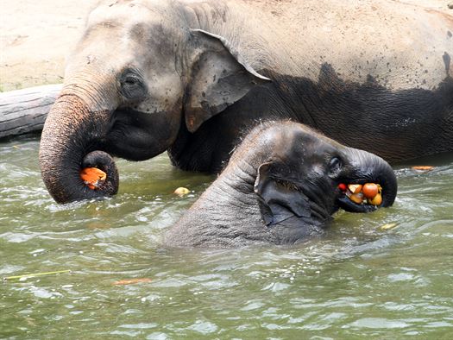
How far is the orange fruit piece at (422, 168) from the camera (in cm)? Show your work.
Edge pixels: (411, 168), (433, 168)
Actual size ~ 16.9 cm
Size in the image = 433 - 411 = 22 px
Focal length ~ 2120 px
Distance from the camera = focal length * actual size / size in the image = 2120 * 16.9 / 22 = 1628.5 cm
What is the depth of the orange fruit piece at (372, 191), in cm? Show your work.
Edge pixels: (361, 190), (381, 190)
Actual size ~ 11.1 cm
Size in the image = 381 - 361 = 20 px
Distance from the camera = focal length * actual size / size in the image = 2120 * 11.1 / 20 = 1176.6 cm
